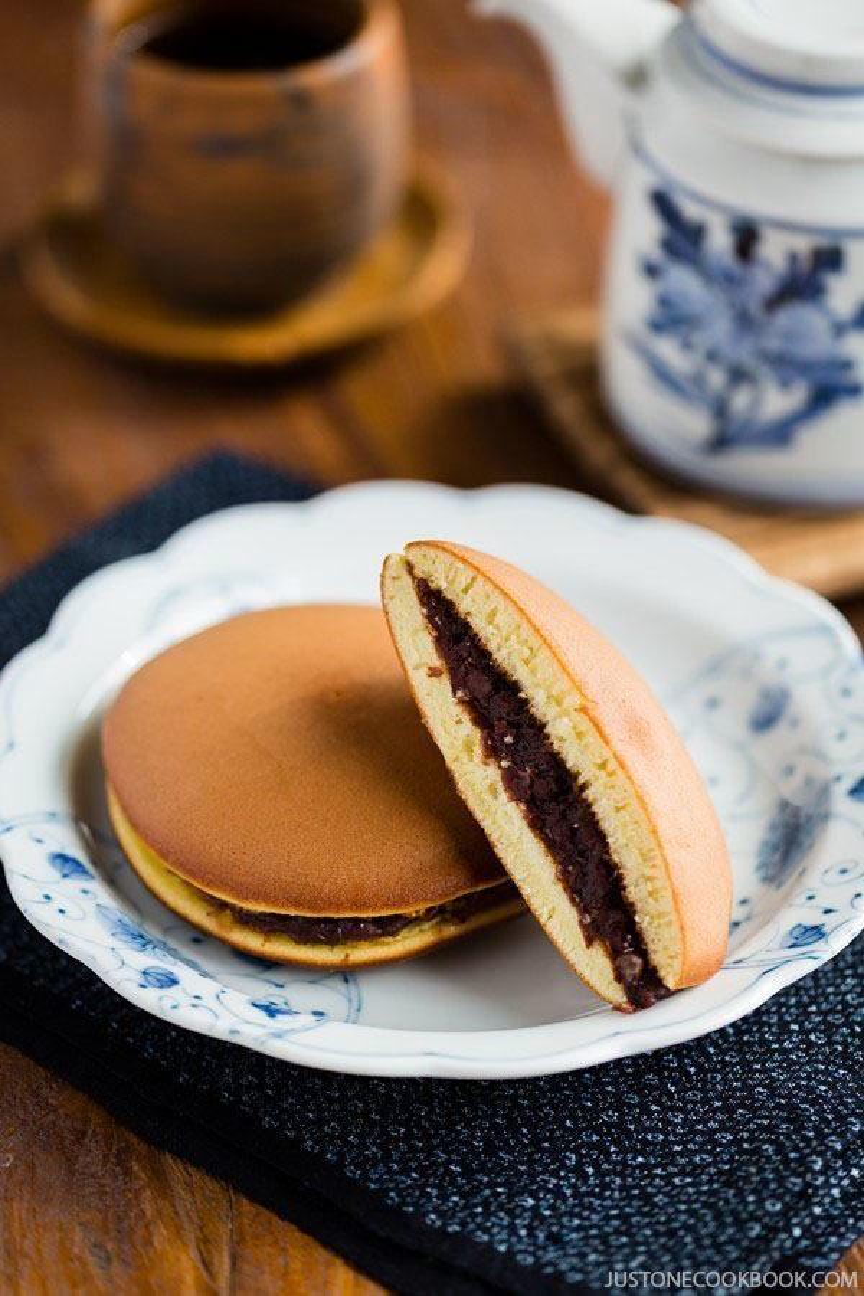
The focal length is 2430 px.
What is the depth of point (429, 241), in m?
0.70
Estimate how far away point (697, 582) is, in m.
0.53
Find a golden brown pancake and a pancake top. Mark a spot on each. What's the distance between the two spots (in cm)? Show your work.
Golden brown pancake: pixel (563, 771), depth ≈ 43.9 cm
Pancake top: pixel (293, 769), depth ≈ 45.4 cm
Difference across the image ≈ 5.0 cm
Depth difference = 45.4 - 43.9 = 1.5 cm
Straight-line distance = √(difference across the image² + depth difference²) = √(5.0² + 1.5²) = 5.2 cm
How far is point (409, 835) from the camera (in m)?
0.44
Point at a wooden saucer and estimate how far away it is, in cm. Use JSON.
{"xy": [245, 340], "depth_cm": 65.6}
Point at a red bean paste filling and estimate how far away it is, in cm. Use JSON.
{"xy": [545, 794], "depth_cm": 44.1}
